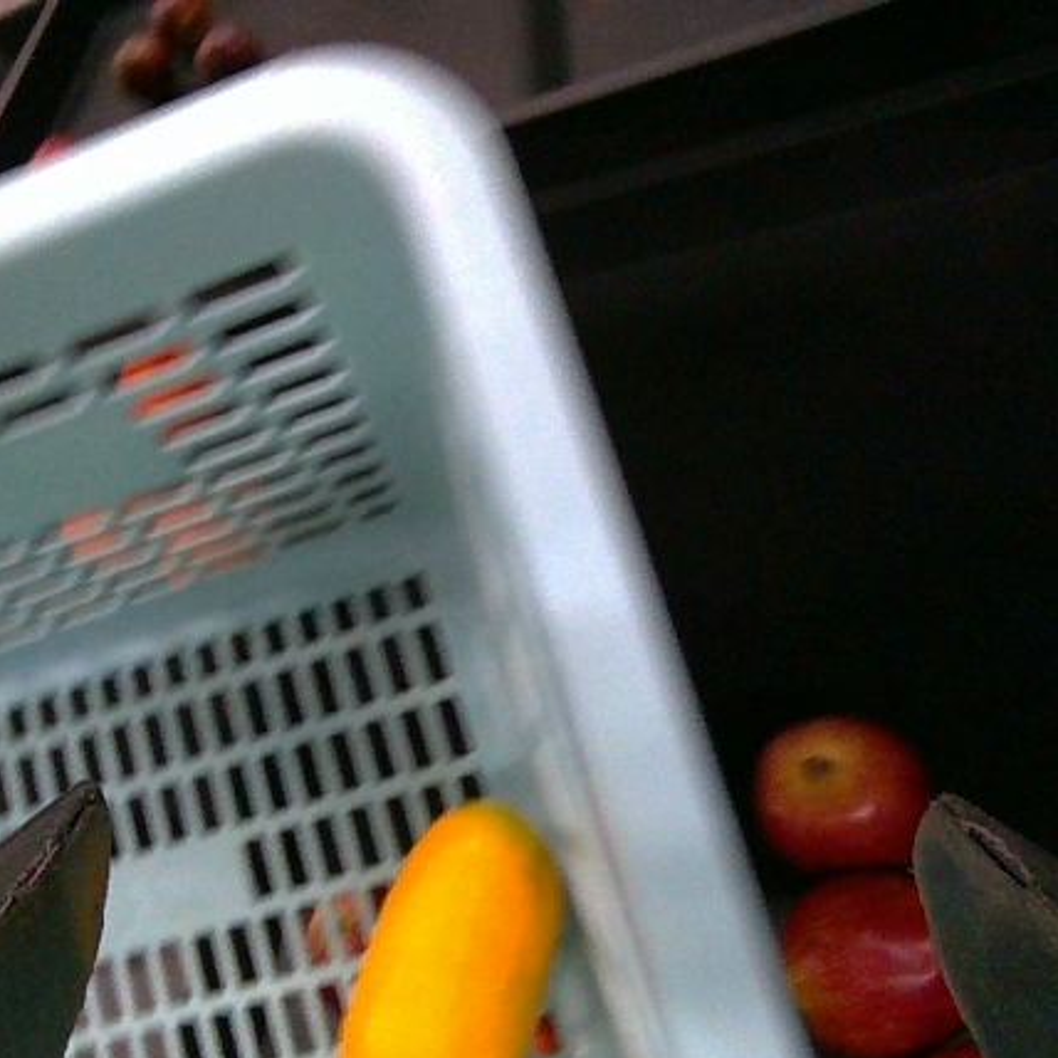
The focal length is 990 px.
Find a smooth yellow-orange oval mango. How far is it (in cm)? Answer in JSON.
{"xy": [438, 1027], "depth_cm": 28.4}
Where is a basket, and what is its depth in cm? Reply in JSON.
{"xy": [179, 475], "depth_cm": 28.1}
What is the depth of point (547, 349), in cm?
17.4
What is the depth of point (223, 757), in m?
0.37
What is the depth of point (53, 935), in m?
0.09
